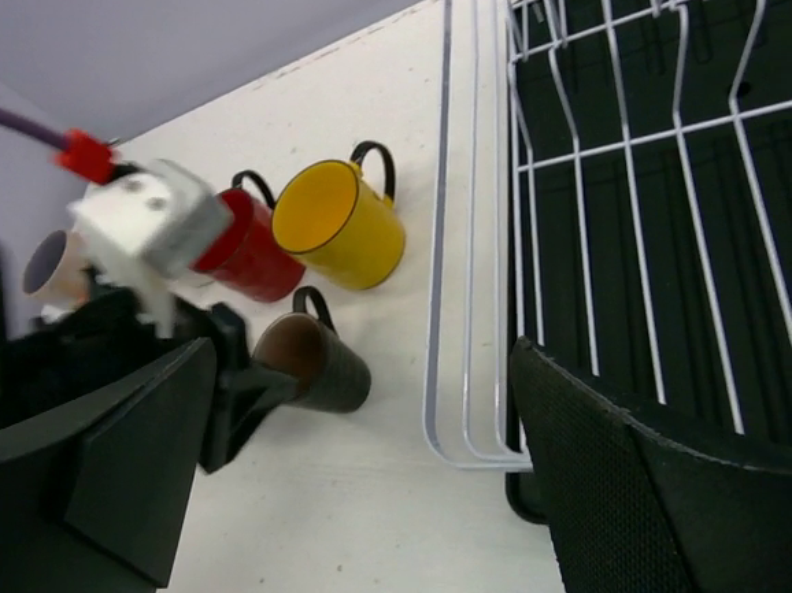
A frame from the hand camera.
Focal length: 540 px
1. Say left or right: where is the brown cup seen at (300, 345) relative to the gripper in the picture?
left
2. The yellow cup seen at (351, 255) stays where it is. Does the brown cup seen at (300, 345) need to move up or down in the image to get there?
up
